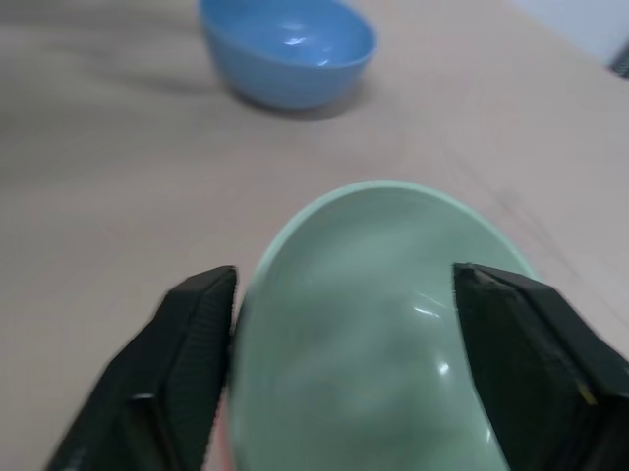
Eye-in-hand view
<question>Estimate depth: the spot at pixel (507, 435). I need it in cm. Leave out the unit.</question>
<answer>7.3</answer>
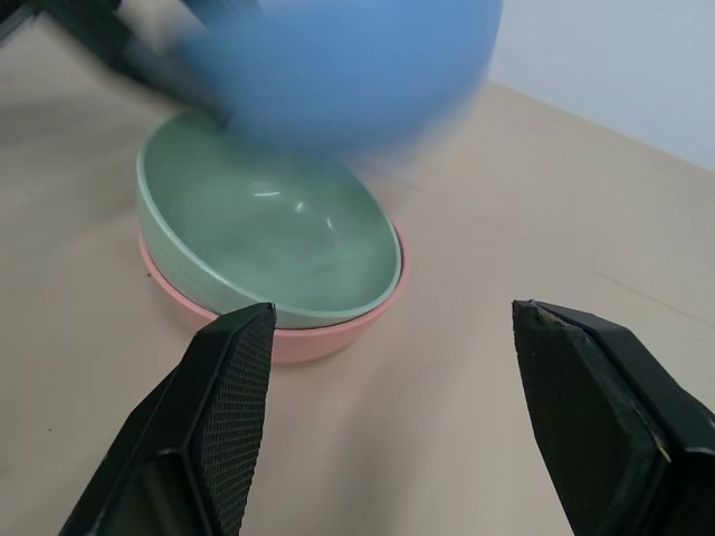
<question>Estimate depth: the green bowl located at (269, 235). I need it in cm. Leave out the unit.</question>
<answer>26.4</answer>
